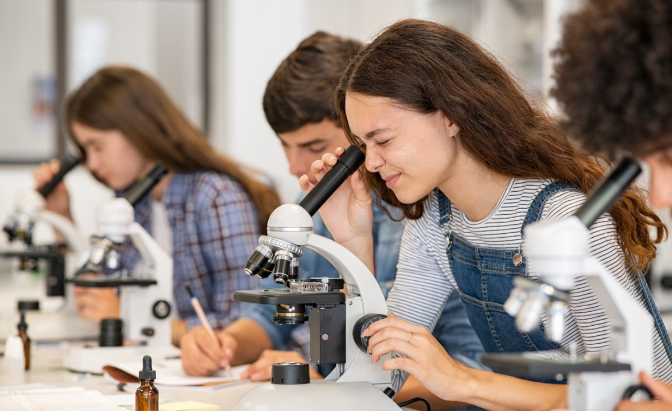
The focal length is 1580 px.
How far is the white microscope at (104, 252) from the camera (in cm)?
256.6
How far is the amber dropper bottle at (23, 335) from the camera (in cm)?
249.9
